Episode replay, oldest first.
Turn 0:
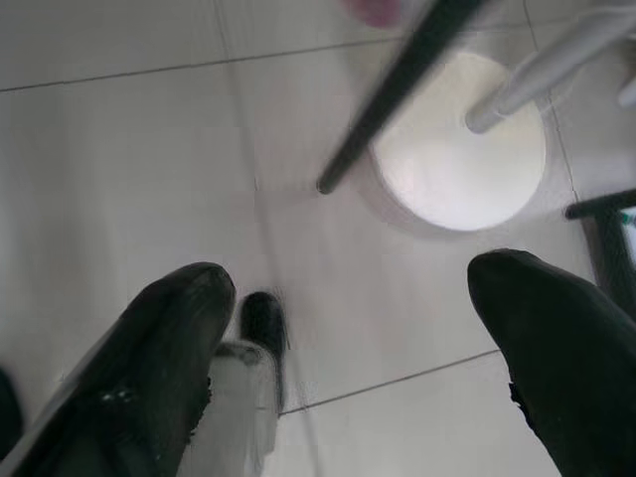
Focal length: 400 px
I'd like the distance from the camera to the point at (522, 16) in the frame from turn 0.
approx. 32.5 inches
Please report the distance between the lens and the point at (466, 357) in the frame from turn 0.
approx. 26.6 inches
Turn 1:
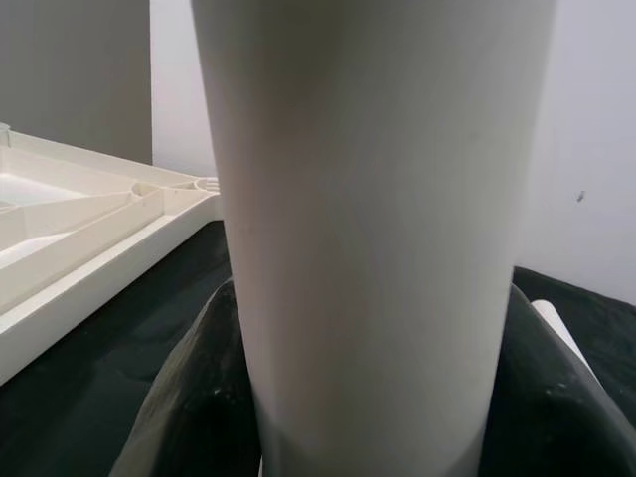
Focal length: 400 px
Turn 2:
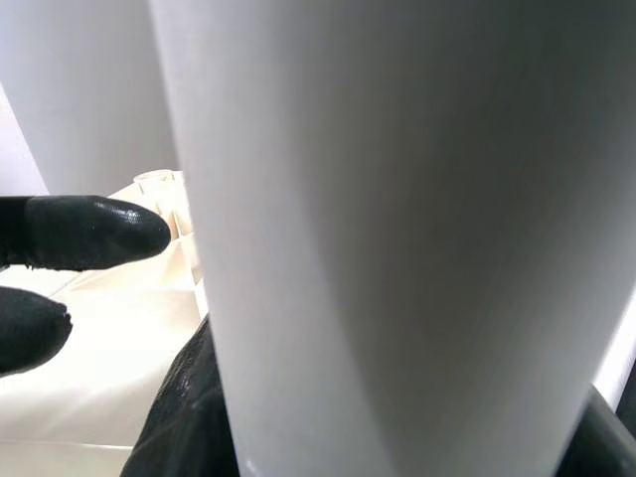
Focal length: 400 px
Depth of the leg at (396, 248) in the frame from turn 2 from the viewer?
approx. 1.9 inches
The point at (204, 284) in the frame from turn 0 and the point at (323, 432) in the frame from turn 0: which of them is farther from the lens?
the point at (323, 432) in the frame from turn 0
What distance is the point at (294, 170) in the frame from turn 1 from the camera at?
approx. 2.1 inches
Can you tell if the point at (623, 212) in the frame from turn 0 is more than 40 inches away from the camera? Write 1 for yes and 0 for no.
0
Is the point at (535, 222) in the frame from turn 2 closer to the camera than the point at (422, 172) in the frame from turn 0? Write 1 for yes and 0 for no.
1
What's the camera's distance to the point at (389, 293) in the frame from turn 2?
approx. 2.0 inches
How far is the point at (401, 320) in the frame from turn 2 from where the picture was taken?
approx. 2.1 inches
